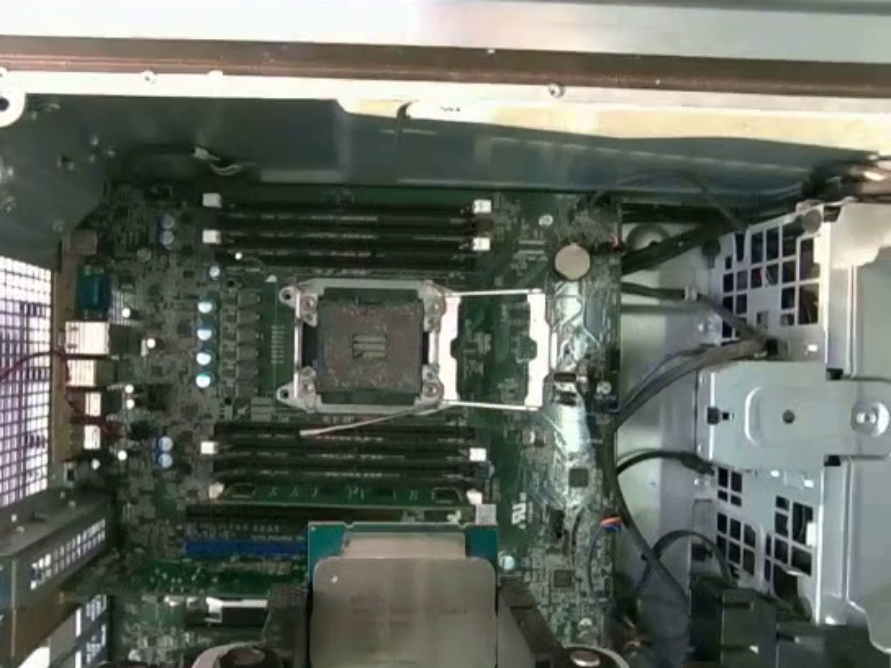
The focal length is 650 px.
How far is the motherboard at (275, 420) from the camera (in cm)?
36.2
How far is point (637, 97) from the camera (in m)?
0.22
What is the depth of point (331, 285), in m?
0.37
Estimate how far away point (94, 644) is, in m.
0.35
